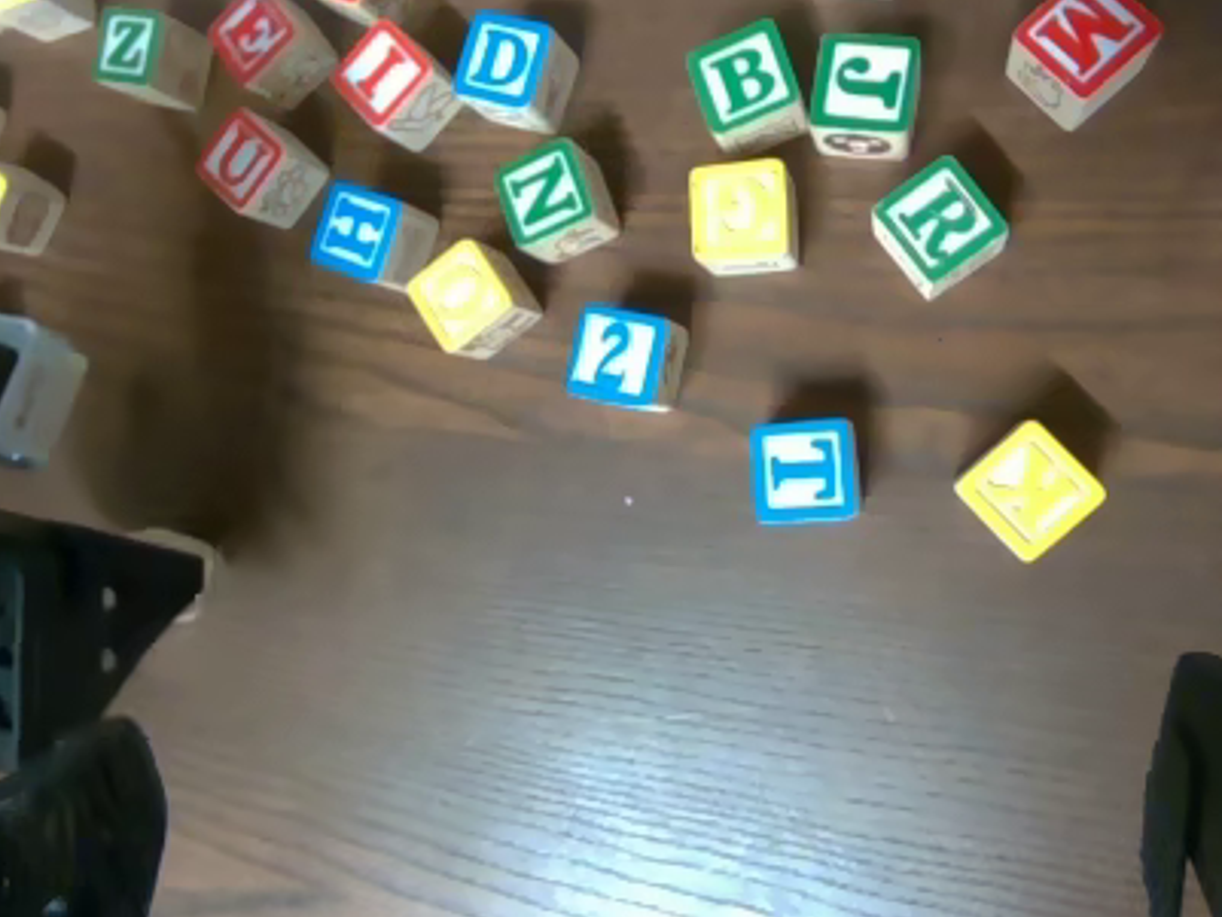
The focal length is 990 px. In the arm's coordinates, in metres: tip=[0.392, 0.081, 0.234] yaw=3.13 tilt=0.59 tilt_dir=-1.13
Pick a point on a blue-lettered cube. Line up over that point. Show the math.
Blue-lettered cube: pixel (809, 467)
Where the gripper would land: (832, 585)
Gap right in the picture ≈ -0.004 m
Gap up in the picture ≈ 0.038 m
Picture right, in the arm's axes = (cos(yaw), sin(yaw)) = (cos(3.13), sin(3.13)) = (-1.000, 0.012)
Picture up, in the arm's axes = (-sin(yaw), cos(yaw)) = (-0.012, -1.000)
Move = gap right × picture right + gap up × picture up = -0.004 × (-1.000, 0.012) + 0.038 × (-0.012, -1.000) = (0.004, -0.038) m
Goal = tip + move = (0.392, 0.081) + (0.004, -0.038) = (0.396, 0.043) m
Distance to move = √(0.004² + (-0.038)²) = 0.038 m
Lined up before moving (within 0.02 m)? 0.038 ≥ 0.02, so no
